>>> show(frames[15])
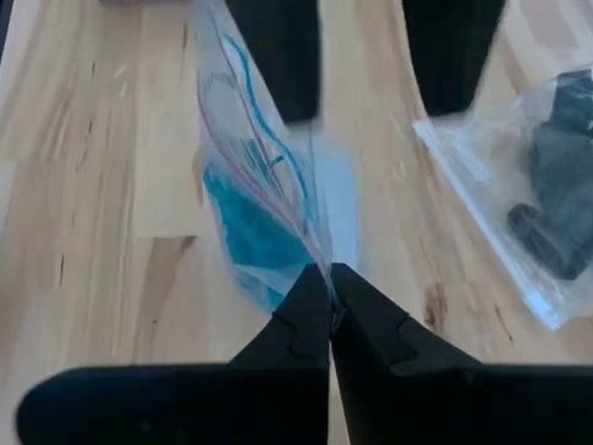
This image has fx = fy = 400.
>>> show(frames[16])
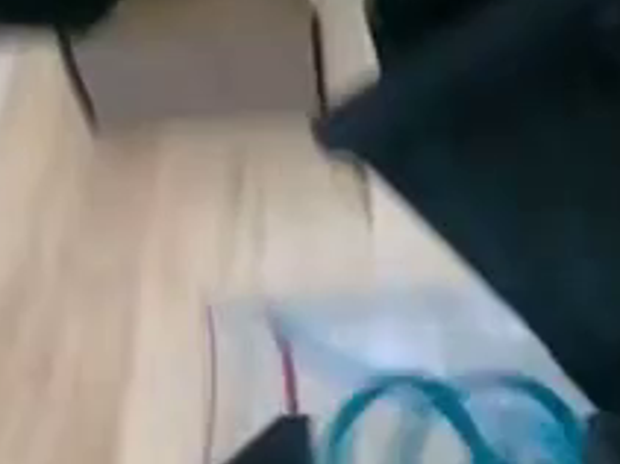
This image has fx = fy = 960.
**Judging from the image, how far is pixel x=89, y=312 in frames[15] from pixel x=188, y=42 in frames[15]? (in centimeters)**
around 21.6 centimeters

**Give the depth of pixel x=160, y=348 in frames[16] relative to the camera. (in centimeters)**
around 35.1 centimeters

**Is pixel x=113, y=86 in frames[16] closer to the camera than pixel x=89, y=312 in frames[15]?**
nope

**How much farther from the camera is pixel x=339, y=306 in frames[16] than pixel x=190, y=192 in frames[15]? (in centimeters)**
9.0 centimeters

